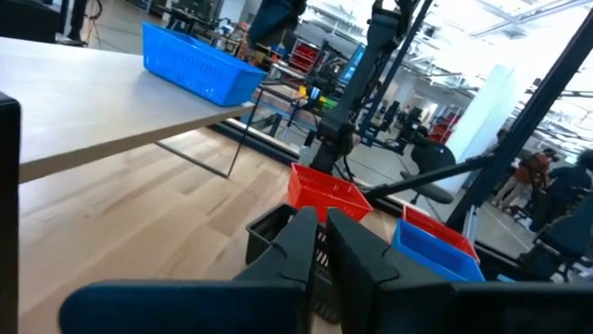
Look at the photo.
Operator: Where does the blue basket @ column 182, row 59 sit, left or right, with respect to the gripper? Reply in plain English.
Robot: Measured against the claw, the blue basket @ column 182, row 59 lies left.
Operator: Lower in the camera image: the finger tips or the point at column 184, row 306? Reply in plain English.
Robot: In the camera image, the point at column 184, row 306 appears lower than the finger tips.
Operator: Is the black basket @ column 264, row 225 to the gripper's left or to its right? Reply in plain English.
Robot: Measured against the claw, the black basket @ column 264, row 225 lies left.
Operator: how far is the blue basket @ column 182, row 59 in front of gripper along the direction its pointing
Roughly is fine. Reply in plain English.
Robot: The gripper's remaining advance to be level with the blue basket @ column 182, row 59 is 32 centimetres.
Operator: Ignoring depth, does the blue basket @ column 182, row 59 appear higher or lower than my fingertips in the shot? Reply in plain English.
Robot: In the shot, the blue basket @ column 182, row 59 appears higher than the fingertips.
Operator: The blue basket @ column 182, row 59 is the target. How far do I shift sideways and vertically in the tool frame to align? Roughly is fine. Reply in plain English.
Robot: The in-plane displacement from the gripper axis to the blue basket @ column 182, row 59 amounts to 17 centimetres left and 6 centimetres up.
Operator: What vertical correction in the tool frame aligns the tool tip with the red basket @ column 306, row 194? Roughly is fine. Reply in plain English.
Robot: The up/down move of the end effector in its own frame that lines it up with the red basket @ column 306, row 194 is 17 centimetres down.
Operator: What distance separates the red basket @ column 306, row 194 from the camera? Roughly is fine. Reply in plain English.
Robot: The red basket @ column 306, row 194 is at a depth of 54 centimetres.
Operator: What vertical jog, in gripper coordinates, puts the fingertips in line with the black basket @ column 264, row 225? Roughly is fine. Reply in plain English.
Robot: The up/down move of the end effector in its own frame that lines it up with the black basket @ column 264, row 225 is 15 centimetres down.
